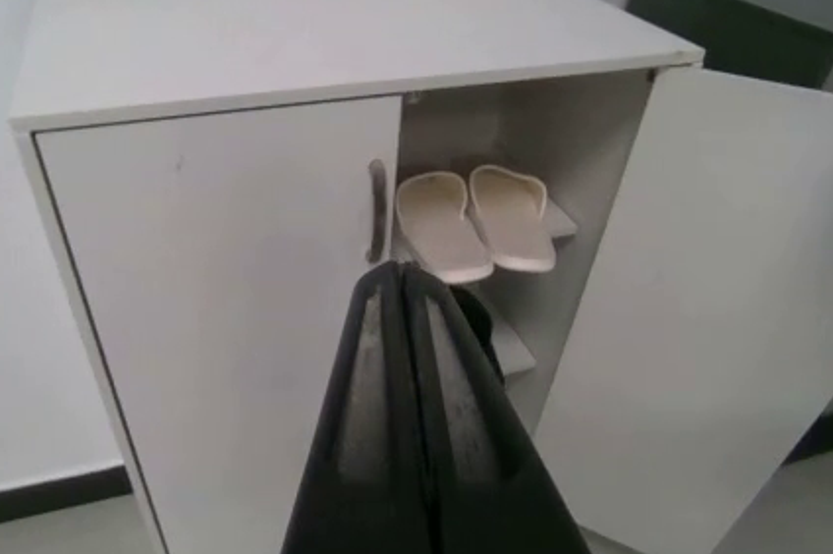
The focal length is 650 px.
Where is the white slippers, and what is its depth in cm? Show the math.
Pixel: (488, 221)
Edge pixels: (404, 234), (542, 214)
Size in pixels = √((542 − 404)² + (234 − 214)²) = 139 px
Real size ≈ 13.4 cm
Distance from the camera = focal length × real size / size in pixels = 650 × 13.4 / 139 = 62.7 cm
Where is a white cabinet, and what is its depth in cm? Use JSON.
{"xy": [311, 40], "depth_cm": 43.2}
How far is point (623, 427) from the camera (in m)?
0.67
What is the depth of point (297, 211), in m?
0.43
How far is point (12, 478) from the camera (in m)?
0.87
